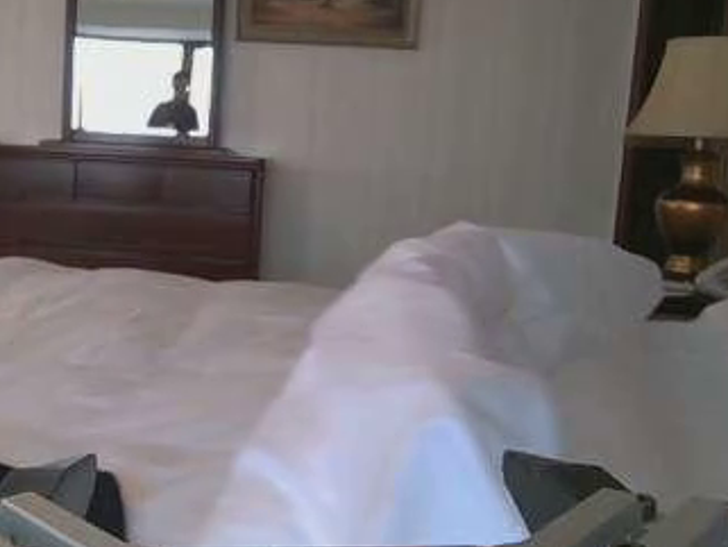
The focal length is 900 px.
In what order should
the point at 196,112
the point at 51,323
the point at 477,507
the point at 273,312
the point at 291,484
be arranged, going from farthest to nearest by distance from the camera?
the point at 196,112 > the point at 273,312 > the point at 51,323 > the point at 291,484 > the point at 477,507

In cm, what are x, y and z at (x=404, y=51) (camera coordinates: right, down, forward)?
(16.9, -96.8, 394.1)

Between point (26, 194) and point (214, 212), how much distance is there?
0.762 metres

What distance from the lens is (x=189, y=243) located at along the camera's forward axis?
3518 mm

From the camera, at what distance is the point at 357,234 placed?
404.4 cm

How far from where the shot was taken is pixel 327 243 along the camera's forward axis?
4041 mm

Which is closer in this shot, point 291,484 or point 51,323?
point 291,484

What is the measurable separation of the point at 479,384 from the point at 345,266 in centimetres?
364.6

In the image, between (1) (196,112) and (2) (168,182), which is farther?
(1) (196,112)

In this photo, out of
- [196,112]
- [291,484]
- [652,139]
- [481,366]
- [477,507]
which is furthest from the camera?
[196,112]

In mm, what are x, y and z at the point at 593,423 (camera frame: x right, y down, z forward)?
(203, 134, 836)

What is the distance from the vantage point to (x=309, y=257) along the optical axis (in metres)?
4.046

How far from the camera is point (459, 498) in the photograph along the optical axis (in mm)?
384

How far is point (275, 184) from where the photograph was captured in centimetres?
398.8

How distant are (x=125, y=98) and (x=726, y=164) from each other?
2.408 m

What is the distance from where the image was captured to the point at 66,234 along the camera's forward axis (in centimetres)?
348.3

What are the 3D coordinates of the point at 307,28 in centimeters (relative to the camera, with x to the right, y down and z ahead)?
(-25.2, -106.7, 389.0)

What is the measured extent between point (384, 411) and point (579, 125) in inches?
149.24

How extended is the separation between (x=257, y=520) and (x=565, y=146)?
374.1cm

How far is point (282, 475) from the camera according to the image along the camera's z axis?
0.515 metres

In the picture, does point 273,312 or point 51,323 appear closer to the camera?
point 51,323

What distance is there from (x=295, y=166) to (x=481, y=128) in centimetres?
83.0

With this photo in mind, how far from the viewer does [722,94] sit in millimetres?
2662
